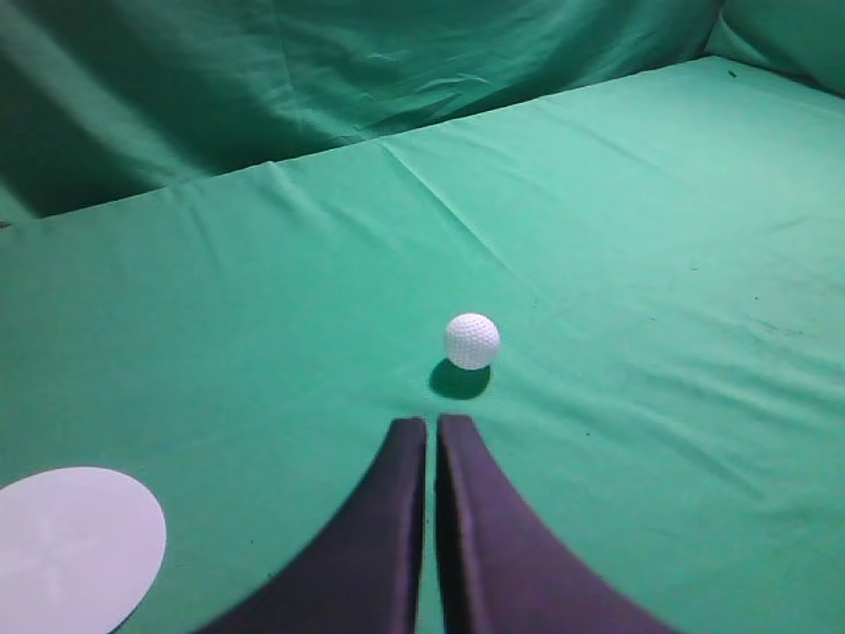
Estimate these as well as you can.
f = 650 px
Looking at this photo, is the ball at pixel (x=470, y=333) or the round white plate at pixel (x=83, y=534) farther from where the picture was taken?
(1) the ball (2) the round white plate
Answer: 1
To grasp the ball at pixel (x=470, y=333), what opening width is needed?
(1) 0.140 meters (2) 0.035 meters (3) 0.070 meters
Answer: 2
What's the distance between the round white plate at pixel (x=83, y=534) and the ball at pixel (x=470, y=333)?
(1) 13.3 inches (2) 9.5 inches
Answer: 2
